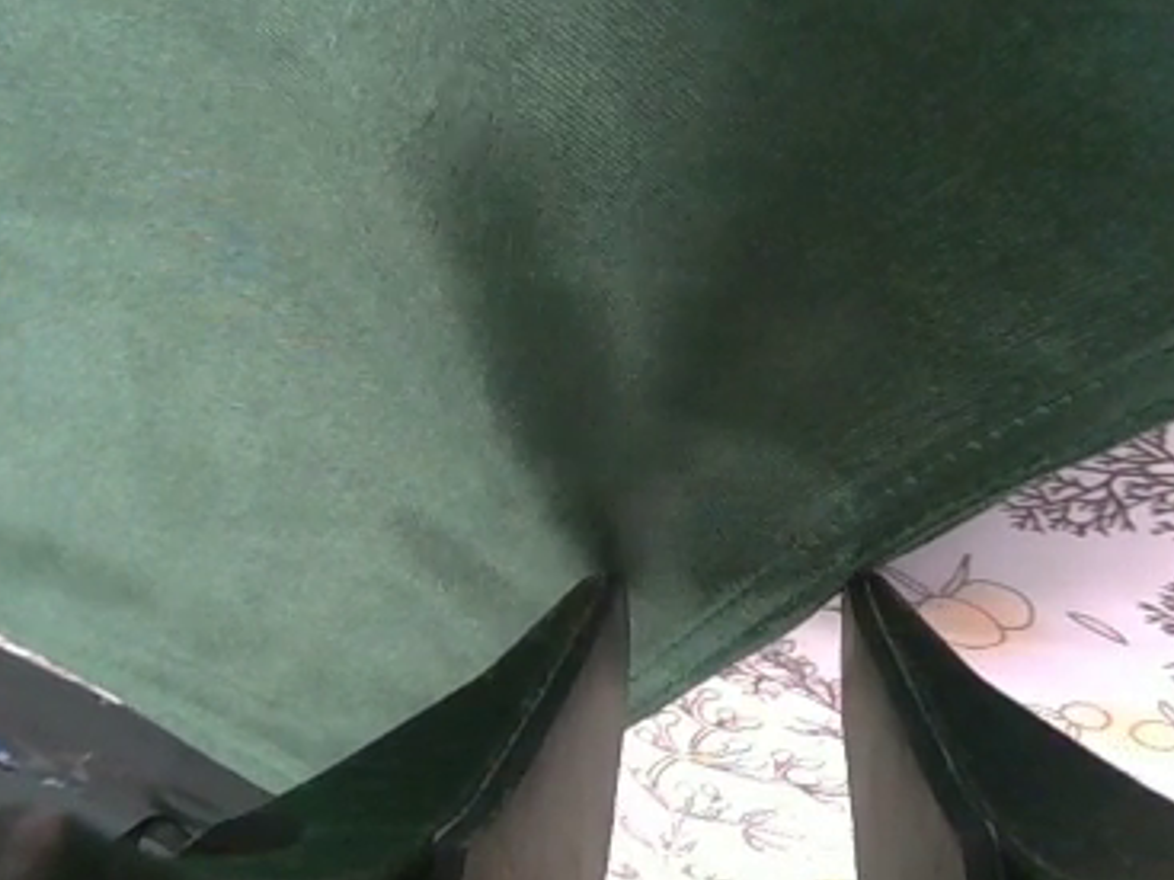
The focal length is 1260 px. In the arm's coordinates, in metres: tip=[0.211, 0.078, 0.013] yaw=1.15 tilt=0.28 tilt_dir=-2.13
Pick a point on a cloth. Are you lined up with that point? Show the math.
Cloth: at (375, 152)
Where the gripper would land: (732, 600)
Offset right in the image ≈ -0.034 m
Offset up in the image ≈ 0.056 m
Image right, in the arm's axes = (cos(yaw), sin(yaw)) = (cos(1.15), sin(1.15)) = (0.408, 0.913)
Image up, in the arm's axes = (-sin(yaw), cos(yaw)) = (-0.913, 0.408)
Move = offset right × image right + offset up × image up = -0.034 × (0.408, 0.913) + 0.056 × (-0.913, 0.408) = (-0.065, -0.008) m
Target = tip + move = (0.211, 0.078) + (-0.065, -0.008) = (0.146, 0.070) m
Distance to move = √((-0.065)² + (-0.008)²) = 0.065 m
Lined up (within 0.02 m)? 0.065 ≥ 0.02, so no
